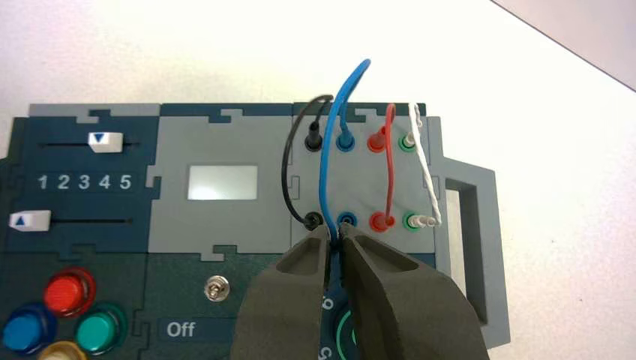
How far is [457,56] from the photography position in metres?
0.341

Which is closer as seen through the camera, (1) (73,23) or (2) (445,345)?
(2) (445,345)

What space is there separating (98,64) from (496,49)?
1.406ft

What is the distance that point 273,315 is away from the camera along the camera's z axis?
7.0 cm

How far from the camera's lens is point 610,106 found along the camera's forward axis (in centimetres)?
33.1

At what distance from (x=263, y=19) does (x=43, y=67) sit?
24.1cm

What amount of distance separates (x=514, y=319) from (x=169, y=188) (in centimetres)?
32.2

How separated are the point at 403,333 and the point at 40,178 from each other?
0.272m

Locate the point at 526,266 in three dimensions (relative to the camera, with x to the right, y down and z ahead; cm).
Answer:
(20.1, 8.5, 30.3)

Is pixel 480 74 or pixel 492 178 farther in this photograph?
pixel 480 74

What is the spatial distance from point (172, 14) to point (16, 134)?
0.651 ft

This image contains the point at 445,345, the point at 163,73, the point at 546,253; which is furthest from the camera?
the point at 163,73

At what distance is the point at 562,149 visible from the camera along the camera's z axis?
1.061 ft

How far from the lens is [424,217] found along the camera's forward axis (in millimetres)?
215

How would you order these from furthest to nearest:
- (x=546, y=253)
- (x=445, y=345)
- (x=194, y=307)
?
(x=546, y=253) > (x=194, y=307) > (x=445, y=345)

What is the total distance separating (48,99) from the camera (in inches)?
13.07

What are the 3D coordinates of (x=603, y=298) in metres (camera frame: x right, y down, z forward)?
(0.270, 0.113, 0.298)

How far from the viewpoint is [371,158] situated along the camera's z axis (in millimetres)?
231

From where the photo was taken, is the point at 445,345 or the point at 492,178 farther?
the point at 492,178

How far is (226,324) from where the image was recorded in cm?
21.2

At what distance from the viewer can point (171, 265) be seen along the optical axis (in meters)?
0.219

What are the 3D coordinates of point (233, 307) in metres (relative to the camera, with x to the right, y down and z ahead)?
(-0.056, 0.087, 0.214)

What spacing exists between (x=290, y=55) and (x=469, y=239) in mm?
250
